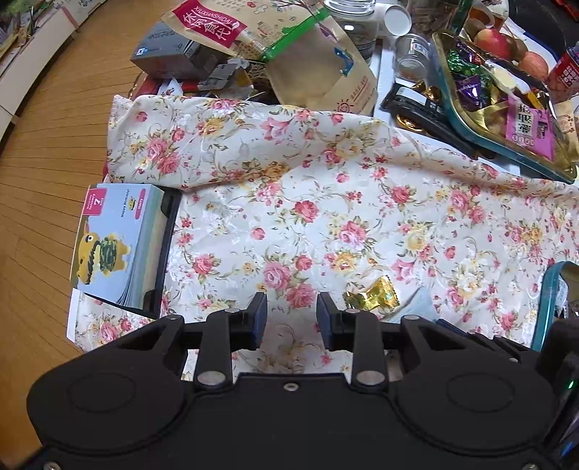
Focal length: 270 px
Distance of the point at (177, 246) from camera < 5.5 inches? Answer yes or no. no
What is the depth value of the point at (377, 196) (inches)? 11.5
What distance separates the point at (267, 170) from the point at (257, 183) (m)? 0.022
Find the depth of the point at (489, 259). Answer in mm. 267
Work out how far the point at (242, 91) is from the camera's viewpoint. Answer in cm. 28.8
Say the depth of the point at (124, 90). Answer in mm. 764
